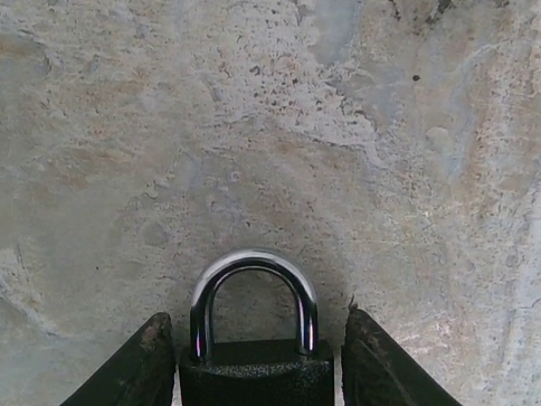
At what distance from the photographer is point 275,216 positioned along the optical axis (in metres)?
0.095

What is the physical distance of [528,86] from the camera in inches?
3.67

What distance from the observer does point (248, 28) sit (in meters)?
0.087

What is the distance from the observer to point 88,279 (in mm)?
94

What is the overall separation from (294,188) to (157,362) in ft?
0.143

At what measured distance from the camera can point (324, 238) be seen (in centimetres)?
9.6

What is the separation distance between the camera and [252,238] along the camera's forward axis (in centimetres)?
9.5

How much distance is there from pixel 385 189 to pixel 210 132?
0.039 meters

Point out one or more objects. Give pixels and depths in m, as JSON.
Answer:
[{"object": "padlock", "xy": [255, 395], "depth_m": 0.089}]

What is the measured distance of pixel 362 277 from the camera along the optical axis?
99 millimetres

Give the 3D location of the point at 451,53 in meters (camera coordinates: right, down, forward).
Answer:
(0.037, -0.031, 0.091)

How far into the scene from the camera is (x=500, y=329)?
4.07 inches

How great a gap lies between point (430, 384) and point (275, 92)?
0.194 ft

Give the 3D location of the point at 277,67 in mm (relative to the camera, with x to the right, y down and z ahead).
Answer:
(1, -28, 89)

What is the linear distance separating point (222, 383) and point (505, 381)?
0.067 m
